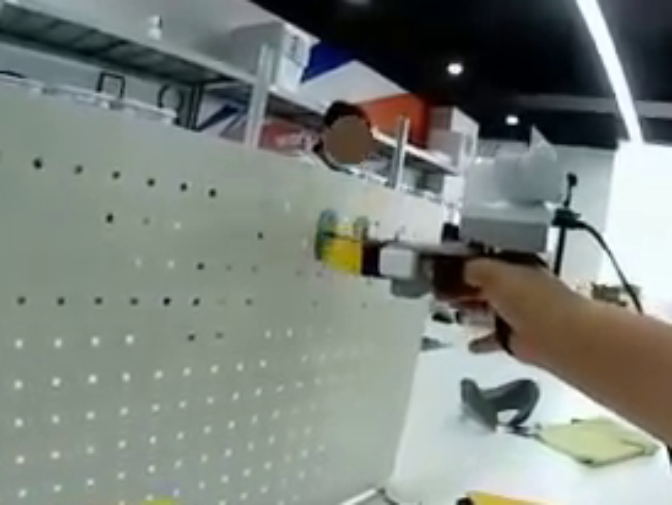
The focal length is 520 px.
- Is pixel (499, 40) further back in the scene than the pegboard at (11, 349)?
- yes
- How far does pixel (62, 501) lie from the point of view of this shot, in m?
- 0.284 meters
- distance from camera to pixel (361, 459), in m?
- 0.570 meters
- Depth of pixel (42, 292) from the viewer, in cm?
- 26.4 centimeters
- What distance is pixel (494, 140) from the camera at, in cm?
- 560.3 centimeters
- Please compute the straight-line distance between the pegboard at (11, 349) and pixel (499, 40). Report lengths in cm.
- 450.3 centimeters
